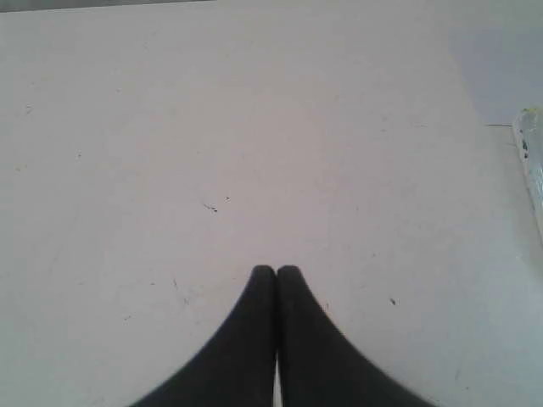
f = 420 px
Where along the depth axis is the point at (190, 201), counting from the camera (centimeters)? ~31.9 cm
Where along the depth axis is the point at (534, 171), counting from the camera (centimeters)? ~32.0 cm
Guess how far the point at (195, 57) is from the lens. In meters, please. ~0.510 m
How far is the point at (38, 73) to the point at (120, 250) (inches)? ~12.4 in
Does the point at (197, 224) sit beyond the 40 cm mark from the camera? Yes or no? No
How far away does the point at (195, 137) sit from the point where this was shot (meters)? ~0.384 m
